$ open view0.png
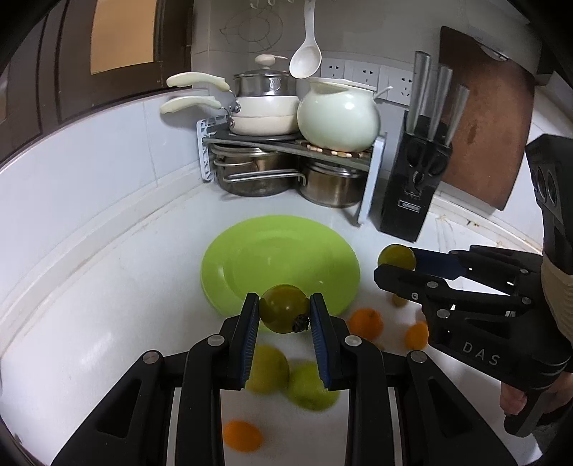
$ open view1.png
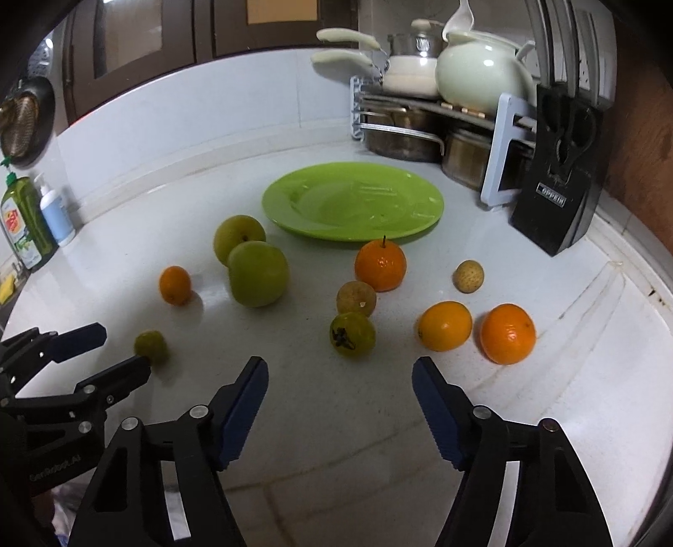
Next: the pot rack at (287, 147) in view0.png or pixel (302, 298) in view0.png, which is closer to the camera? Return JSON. {"estimate": "pixel (302, 298) in view0.png"}
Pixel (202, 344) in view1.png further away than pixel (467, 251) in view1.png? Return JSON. {"estimate": false}
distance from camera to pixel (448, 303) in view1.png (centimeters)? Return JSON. {"estimate_cm": 15.8}
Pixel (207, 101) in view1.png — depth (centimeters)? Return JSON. {"estimate_cm": 38.1}
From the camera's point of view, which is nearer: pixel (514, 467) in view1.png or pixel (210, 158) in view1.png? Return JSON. {"estimate": "pixel (514, 467) in view1.png"}
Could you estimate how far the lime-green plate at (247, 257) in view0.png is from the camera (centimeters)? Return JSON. {"estimate_cm": 32.6}
